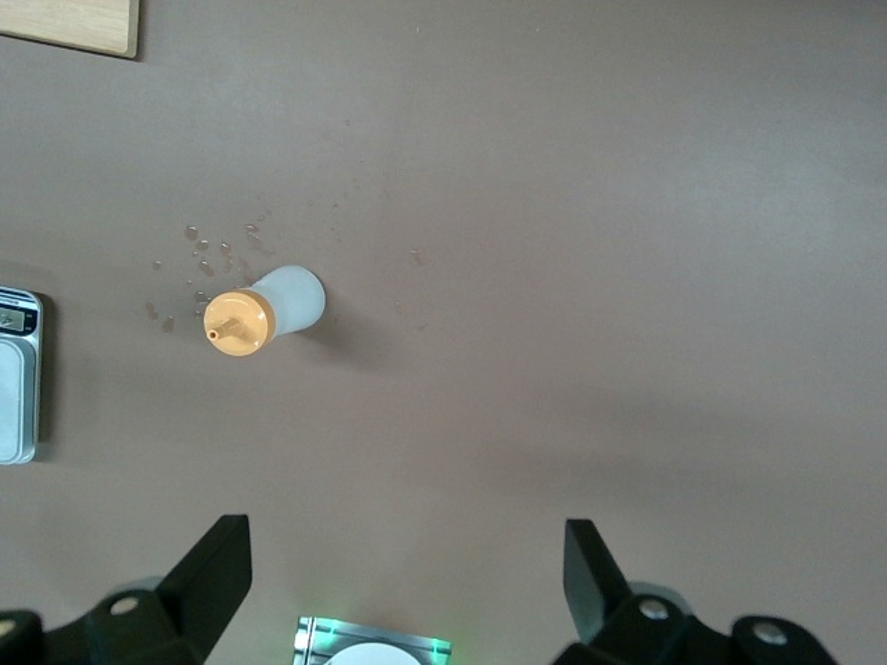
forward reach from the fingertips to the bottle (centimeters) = 33
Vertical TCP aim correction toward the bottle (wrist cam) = up
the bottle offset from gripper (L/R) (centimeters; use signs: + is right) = -13
